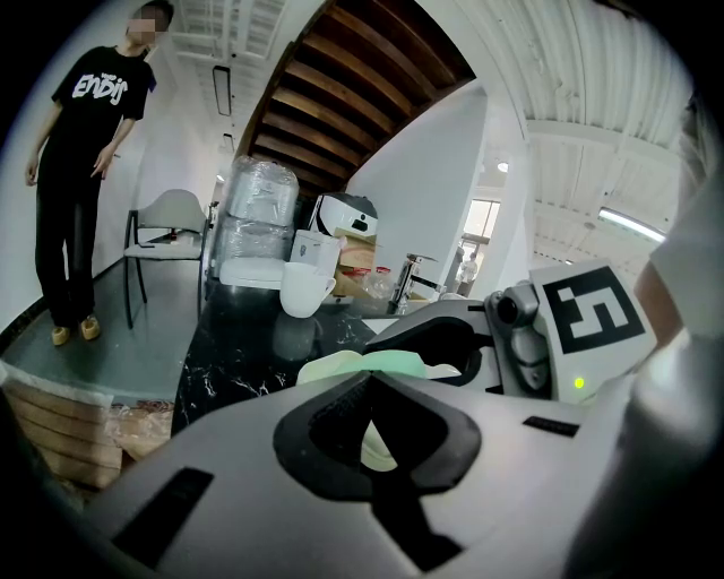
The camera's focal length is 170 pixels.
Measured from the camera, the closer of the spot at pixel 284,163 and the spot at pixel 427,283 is the spot at pixel 427,283.
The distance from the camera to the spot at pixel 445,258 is 1.140m.
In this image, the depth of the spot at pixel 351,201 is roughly 1.290m.
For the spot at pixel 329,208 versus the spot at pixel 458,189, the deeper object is the spot at pixel 329,208.
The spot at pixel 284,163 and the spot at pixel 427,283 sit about 2.215m from each other.
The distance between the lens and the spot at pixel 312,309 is 0.283m.
